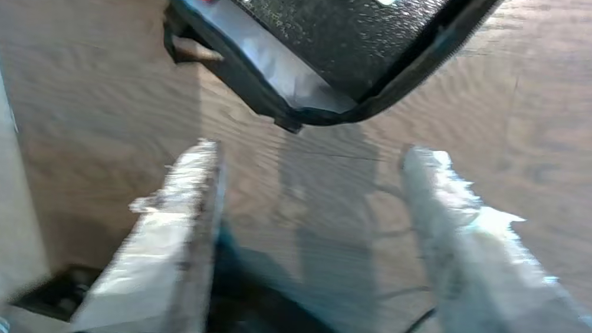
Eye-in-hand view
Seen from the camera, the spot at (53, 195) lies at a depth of 65.6 cm.
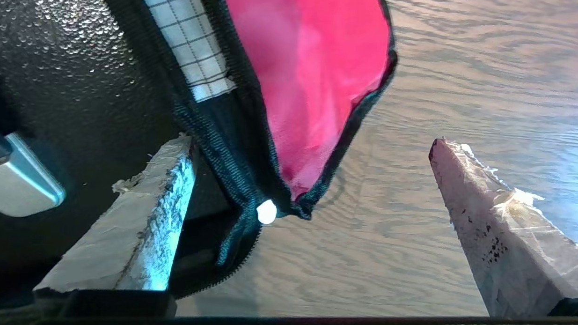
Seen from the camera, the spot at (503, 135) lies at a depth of 28.9 cm.
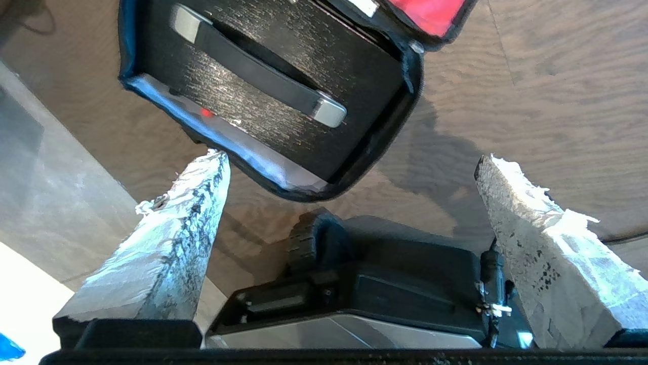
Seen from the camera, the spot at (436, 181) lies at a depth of 53.2 cm.
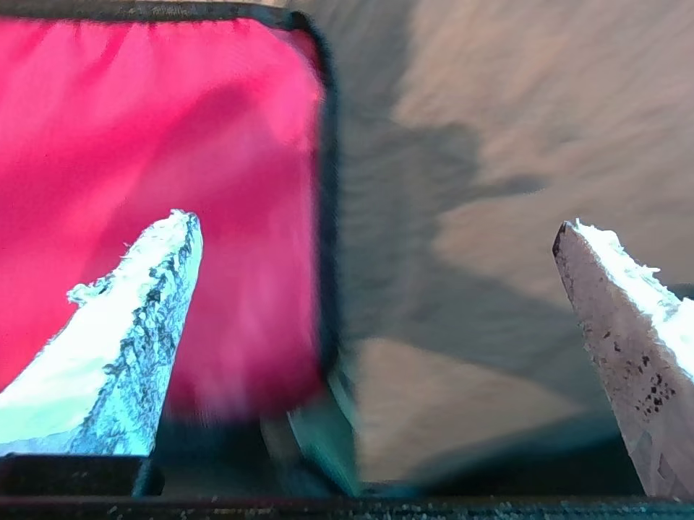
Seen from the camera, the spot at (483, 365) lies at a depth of 40.6 cm.
